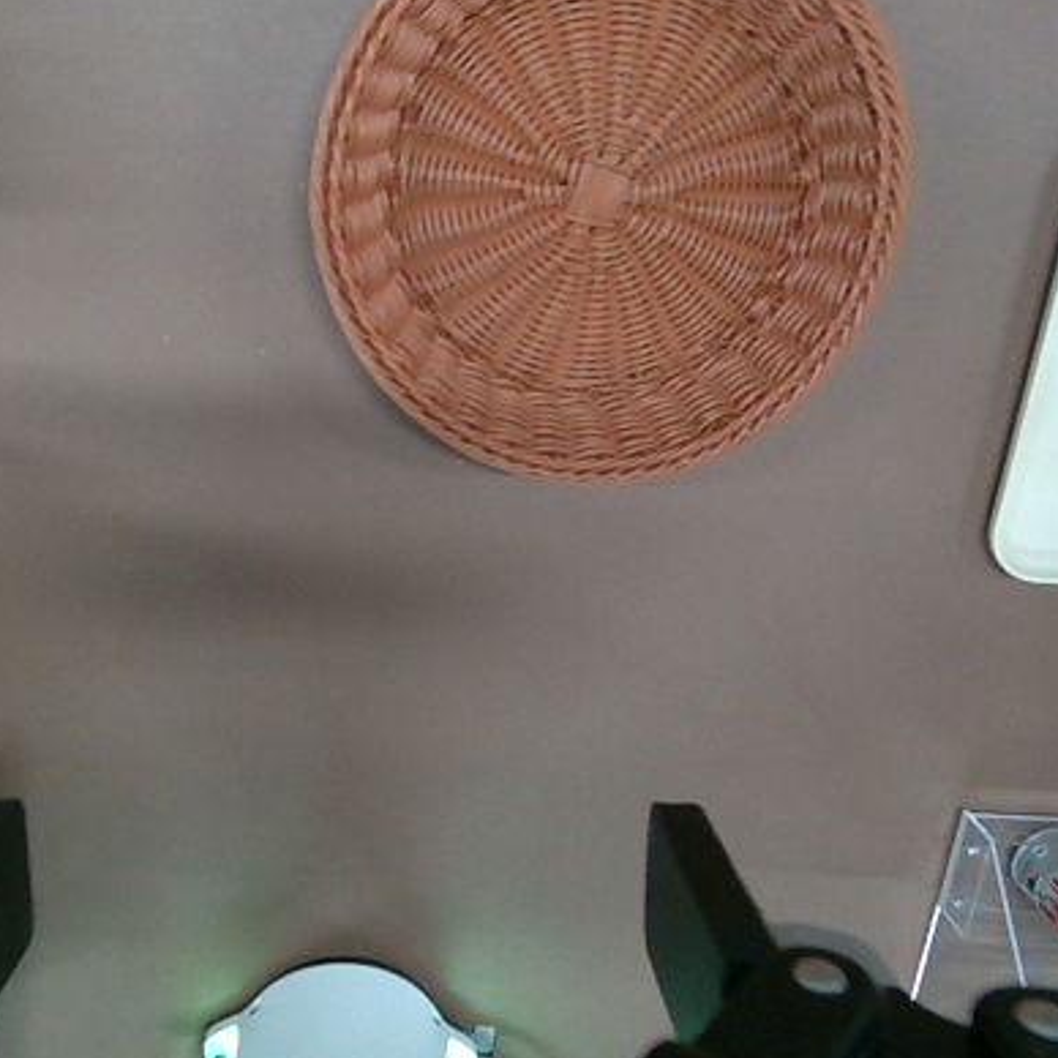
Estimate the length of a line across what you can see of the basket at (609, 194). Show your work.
Real span ≈ 29.1 cm
Opposite edges: (312, 173), (906, 173)
Span in pixels = 906 − 312 = 594 px
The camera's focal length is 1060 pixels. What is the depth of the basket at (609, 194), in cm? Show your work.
Distance from the camera = focal length × real span ÷ span in pixels = 1060 × 29.1 ÷ 594 = 51.9 cm
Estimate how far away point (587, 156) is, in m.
0.554
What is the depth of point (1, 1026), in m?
0.723
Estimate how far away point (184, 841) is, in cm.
68.3
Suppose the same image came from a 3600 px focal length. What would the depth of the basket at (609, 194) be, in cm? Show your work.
Distance from the camera = focal length × real span ÷ span in pixels = 3600 × 29.1 ÷ 594 = 176.4 cm
